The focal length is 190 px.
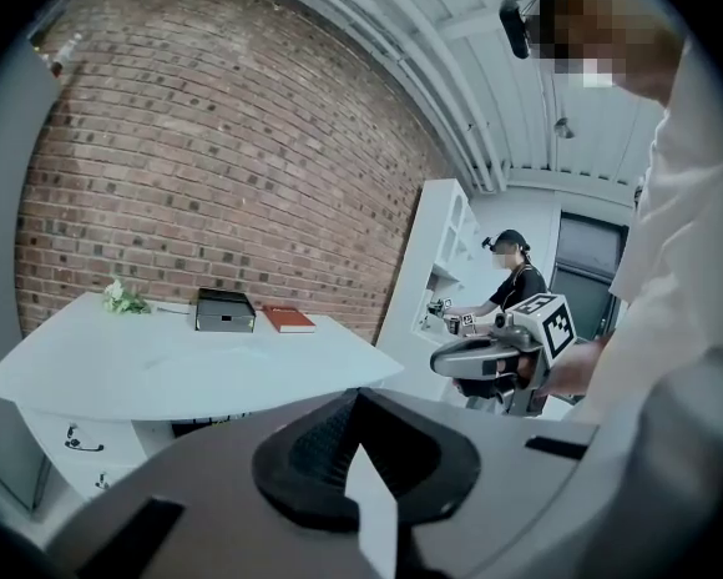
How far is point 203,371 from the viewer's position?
1.135ft

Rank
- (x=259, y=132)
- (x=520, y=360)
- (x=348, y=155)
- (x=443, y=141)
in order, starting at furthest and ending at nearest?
1. (x=443, y=141)
2. (x=348, y=155)
3. (x=259, y=132)
4. (x=520, y=360)

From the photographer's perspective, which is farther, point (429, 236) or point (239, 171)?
point (429, 236)

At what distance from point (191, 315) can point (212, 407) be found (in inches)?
18.45

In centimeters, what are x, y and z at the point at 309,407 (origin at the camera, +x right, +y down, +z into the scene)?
(-2.5, 5.9, 8.3)

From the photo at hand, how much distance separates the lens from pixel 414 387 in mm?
1221

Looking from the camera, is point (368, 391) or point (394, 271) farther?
point (394, 271)

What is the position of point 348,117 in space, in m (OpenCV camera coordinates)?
(-0.066, -0.989, 0.862)

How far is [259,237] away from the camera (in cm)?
77.3

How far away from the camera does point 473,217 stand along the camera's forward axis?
1.618m

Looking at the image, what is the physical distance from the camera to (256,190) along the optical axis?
2.294 ft

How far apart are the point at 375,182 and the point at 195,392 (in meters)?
1.317

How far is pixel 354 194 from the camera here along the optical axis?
3.447 feet

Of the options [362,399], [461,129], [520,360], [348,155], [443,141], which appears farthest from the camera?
[443,141]

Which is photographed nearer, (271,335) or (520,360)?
(520,360)

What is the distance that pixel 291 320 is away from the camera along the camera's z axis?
0.780 metres

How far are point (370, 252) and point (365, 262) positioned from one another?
0.256 ft

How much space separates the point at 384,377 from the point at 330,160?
1.063m

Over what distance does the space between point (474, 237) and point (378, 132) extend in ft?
4.616

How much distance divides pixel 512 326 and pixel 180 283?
101.9cm

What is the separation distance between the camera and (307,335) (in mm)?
766

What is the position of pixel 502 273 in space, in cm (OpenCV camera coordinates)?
(159.7, -17.9, 185.3)

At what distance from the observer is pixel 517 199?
1.851 meters
